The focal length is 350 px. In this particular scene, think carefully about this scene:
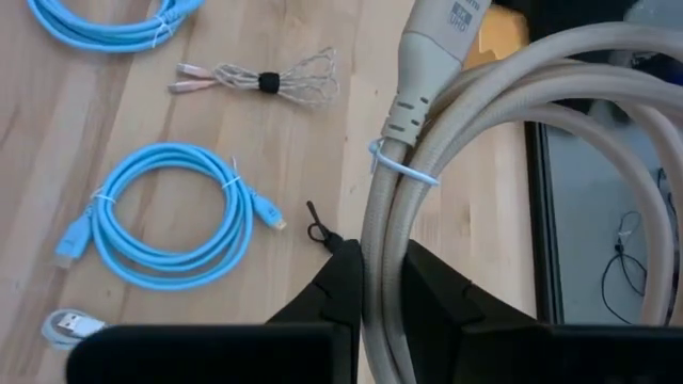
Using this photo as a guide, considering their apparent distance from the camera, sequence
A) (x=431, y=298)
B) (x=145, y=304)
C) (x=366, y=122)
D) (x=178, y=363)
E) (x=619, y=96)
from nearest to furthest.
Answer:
(x=178, y=363) → (x=431, y=298) → (x=619, y=96) → (x=145, y=304) → (x=366, y=122)

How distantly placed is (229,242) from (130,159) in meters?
0.11

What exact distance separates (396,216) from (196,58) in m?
0.36

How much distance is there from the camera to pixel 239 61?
0.39 meters

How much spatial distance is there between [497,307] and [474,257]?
1.367ft

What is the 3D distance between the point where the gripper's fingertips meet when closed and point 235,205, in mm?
252

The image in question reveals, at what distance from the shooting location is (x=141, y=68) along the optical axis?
345 mm

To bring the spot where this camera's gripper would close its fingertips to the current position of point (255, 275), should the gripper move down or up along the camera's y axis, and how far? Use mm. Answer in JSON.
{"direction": "down", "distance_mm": 62}

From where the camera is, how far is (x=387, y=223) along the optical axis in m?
0.10

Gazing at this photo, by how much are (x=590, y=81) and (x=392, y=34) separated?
17.47 inches

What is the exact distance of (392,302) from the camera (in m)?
0.09

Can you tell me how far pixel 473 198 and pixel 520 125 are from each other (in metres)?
0.17

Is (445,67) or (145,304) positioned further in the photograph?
(145,304)

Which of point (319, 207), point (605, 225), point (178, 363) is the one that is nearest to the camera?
point (178, 363)

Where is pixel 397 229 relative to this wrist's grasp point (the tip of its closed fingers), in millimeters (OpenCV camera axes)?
(4, -9, -15)

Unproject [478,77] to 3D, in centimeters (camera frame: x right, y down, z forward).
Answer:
(3.6, -3.1, 9.2)

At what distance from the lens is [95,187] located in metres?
0.31

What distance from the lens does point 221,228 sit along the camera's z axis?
324 mm

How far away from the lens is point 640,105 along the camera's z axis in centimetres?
9.6

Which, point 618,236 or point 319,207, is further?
point 618,236

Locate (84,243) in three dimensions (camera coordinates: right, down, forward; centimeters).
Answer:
(-21.3, 4.1, 28.3)

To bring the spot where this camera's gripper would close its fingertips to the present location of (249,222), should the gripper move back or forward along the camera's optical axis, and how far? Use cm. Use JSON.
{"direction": "forward", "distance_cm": 22.7}

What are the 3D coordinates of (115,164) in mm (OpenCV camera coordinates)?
(-210, -27, 317)

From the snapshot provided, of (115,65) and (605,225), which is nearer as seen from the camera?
(115,65)

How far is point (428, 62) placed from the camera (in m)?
0.09

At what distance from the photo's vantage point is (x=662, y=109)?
9.5 centimetres

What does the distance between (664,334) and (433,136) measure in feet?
0.21
